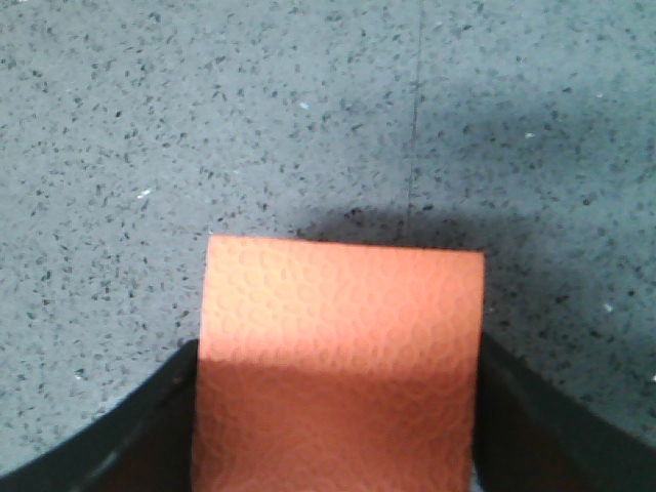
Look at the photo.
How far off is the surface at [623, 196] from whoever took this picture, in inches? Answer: Around 6.5 inches
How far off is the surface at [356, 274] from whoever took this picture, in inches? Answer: Around 3.7 inches
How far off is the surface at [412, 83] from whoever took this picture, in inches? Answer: Around 7.0 inches
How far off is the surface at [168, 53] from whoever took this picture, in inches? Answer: Around 7.5 inches
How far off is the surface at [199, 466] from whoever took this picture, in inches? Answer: Around 2.6 inches
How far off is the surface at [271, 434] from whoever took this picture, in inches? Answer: Around 3.6 inches
